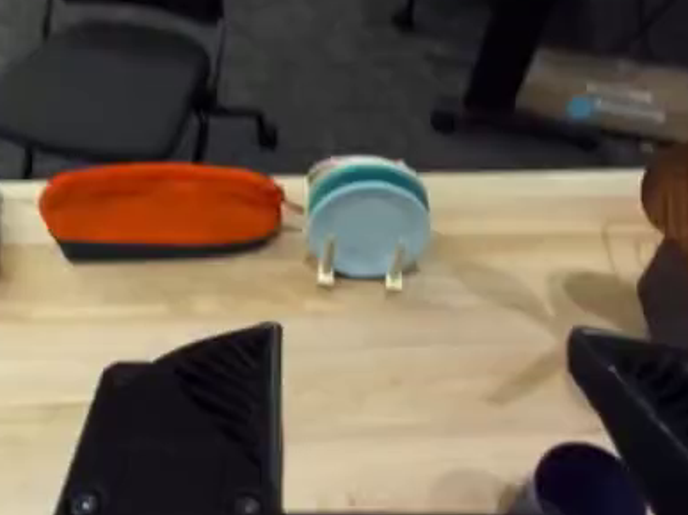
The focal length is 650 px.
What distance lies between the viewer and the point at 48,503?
50.2 centimetres

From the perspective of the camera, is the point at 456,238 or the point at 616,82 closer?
the point at 456,238

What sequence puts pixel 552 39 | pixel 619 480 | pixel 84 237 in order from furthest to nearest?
pixel 552 39, pixel 84 237, pixel 619 480

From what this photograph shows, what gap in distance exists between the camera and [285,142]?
1.98 metres

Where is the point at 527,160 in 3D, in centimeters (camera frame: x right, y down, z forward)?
(54.9, -29.1, 204.1)

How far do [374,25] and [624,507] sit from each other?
2149mm

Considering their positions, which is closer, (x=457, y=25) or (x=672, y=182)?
(x=672, y=182)

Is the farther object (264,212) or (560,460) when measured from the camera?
(264,212)

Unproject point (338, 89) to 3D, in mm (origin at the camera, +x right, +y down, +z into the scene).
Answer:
(-21, -547, 2148)

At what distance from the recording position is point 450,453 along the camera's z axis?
0.56m

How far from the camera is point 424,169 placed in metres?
1.98

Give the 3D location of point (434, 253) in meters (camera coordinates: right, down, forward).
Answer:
(0.093, -0.004, 0.690)

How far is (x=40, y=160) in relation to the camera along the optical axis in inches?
71.74

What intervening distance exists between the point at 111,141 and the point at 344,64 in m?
1.15

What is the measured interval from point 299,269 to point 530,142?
1595 mm

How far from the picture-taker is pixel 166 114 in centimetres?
131.6

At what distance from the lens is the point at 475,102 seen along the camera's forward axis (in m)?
2.02

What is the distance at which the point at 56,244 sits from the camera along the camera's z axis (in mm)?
652

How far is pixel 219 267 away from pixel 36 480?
10.26 inches

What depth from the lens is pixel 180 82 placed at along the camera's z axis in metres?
1.38

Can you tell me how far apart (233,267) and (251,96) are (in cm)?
154.1

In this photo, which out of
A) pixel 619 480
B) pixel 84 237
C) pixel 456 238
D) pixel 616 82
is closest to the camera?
pixel 619 480

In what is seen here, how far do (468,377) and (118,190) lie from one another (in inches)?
14.63
